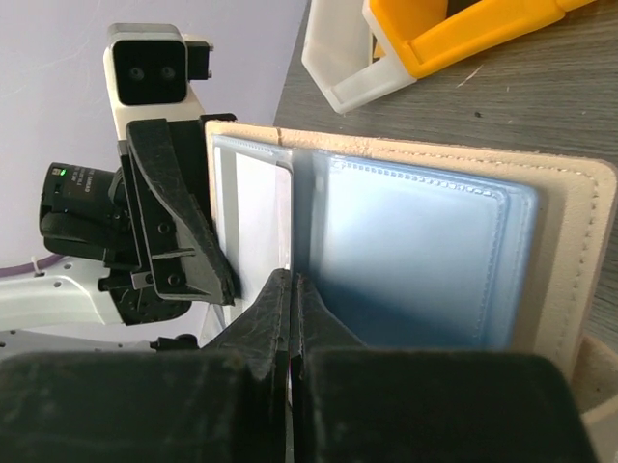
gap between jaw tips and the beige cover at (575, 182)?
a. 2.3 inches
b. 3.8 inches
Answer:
b.
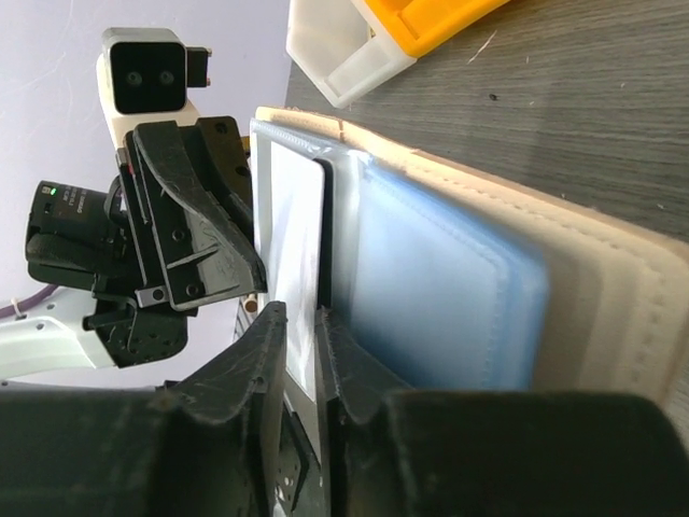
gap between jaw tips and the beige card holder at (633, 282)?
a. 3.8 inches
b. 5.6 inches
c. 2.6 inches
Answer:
a.
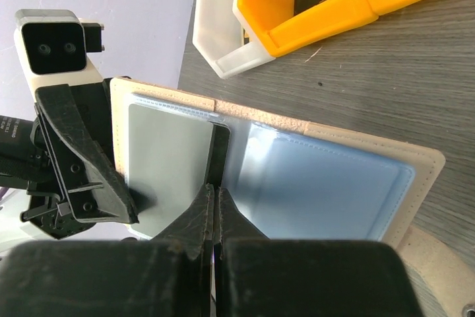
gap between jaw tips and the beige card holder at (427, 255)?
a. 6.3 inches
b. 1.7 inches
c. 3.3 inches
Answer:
a.
